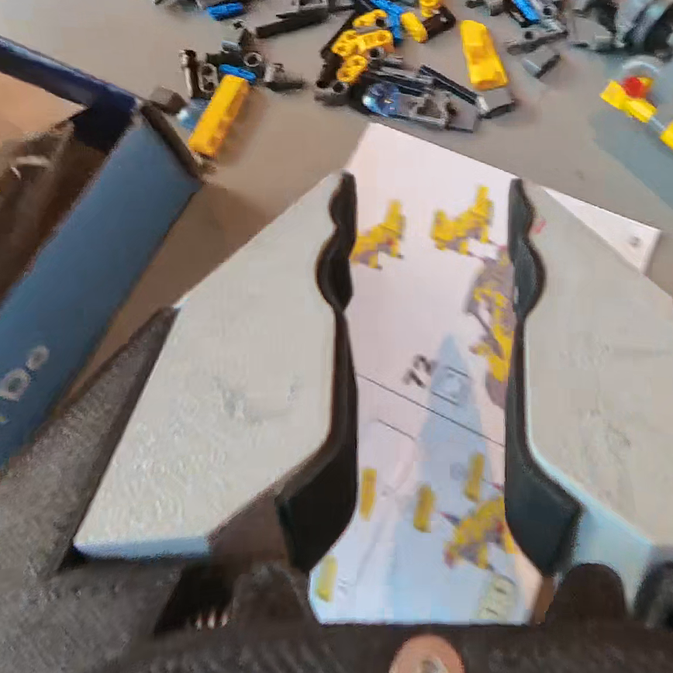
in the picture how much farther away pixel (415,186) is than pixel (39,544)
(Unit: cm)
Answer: 17.6 cm.
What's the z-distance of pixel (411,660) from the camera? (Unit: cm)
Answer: Roughly 5.6 cm from the viewpoint.
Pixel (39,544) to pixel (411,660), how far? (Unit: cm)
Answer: I'd say 4.0 cm.
